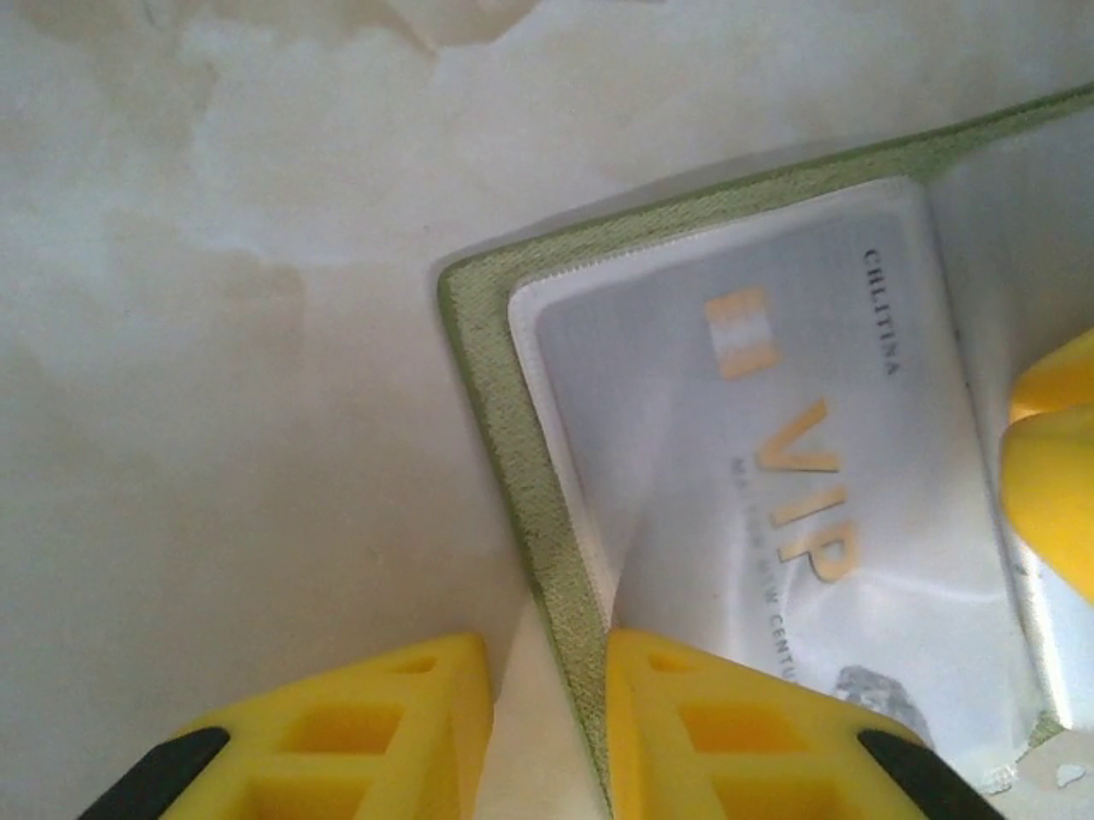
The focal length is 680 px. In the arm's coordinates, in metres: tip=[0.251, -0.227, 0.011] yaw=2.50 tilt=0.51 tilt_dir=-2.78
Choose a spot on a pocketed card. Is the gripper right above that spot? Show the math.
Pocketed card: pixel (805, 496)
Where the gripper would land: (539, 658)
Gap right in the picture ≈ 0.041 m
Gap up in the picture ≈ 0.022 m
Picture right, in the arm's axes = (cos(yaw), sin(yaw)) = (cos(2.50), sin(2.50)) = (-0.801, 0.598)
Picture up, in the arm's axes = (-sin(yaw), cos(yaw)) = (-0.598, -0.801)
Move = gap right × picture right + gap up × picture up = 0.041 × (-0.801, 0.598) + 0.022 × (-0.598, -0.801) = (-0.046, 0.007) m
Goal = tip + move = (0.251, -0.227) + (-0.046, 0.007) = (0.205, -0.220) m
Length of the move = √((-0.046)² + 0.007²) = 0.047 m
Lined up (within 0.02 m)? 0.047 ≥ 0.02, so no
